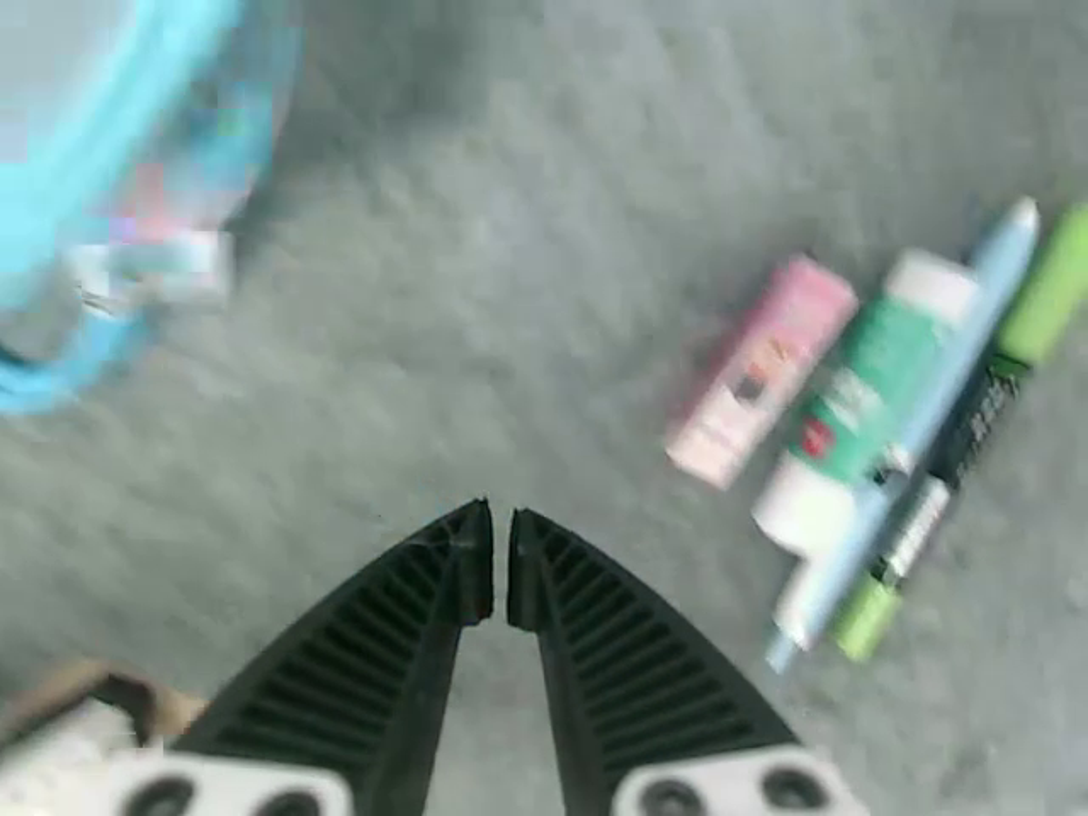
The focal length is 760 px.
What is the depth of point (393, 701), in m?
0.09
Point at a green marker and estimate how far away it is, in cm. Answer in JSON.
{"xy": [995, 391], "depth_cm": 21.3}
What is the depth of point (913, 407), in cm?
20.3
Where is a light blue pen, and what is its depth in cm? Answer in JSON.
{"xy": [957, 366], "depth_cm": 20.4}
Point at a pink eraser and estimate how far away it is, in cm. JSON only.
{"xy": [757, 366], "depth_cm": 19.4}
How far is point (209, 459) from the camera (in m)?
0.20
